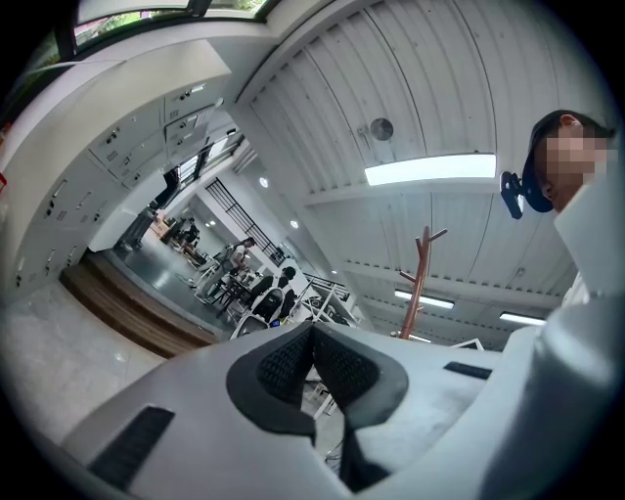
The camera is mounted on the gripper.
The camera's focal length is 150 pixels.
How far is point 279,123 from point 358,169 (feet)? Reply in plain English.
About 4.5 feet, straight-line.

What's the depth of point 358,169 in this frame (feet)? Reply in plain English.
The camera is 5.9 feet from point 358,169.

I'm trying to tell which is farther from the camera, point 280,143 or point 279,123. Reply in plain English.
Point 280,143 is further away.

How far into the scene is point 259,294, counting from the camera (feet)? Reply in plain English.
That's 6.2 feet.

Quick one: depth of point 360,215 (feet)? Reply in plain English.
Around 7.9 feet.

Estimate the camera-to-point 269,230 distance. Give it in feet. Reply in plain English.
Maybe 20.1 feet.

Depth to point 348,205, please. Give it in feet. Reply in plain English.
Point 348,205 sits about 7.8 feet away.

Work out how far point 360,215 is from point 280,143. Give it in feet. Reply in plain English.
My estimate is 5.9 feet.

